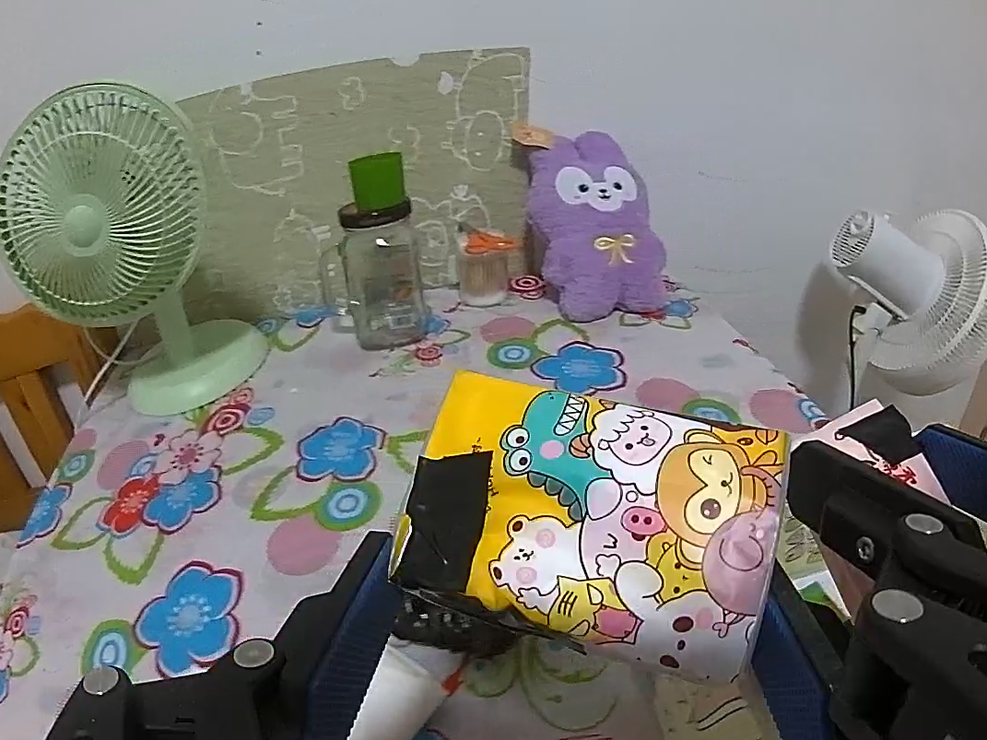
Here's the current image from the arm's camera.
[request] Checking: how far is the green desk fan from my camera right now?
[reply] around 12.6 in
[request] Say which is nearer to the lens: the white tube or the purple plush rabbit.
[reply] the white tube
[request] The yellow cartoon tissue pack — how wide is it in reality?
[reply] around 1.9 in
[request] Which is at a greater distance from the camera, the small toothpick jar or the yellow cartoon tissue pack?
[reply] the small toothpick jar
